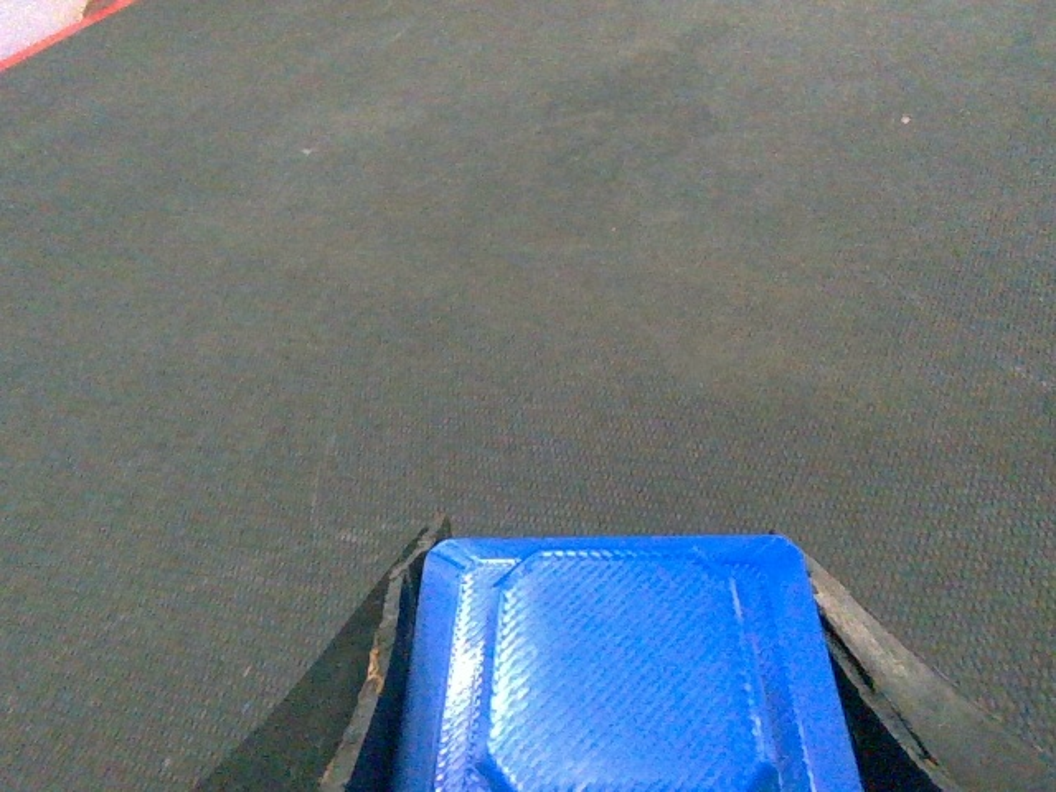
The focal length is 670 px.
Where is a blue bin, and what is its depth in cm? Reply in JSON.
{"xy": [581, 664], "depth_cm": 6.5}
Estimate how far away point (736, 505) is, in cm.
17.9
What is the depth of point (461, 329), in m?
0.245
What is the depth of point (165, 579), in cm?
18.4
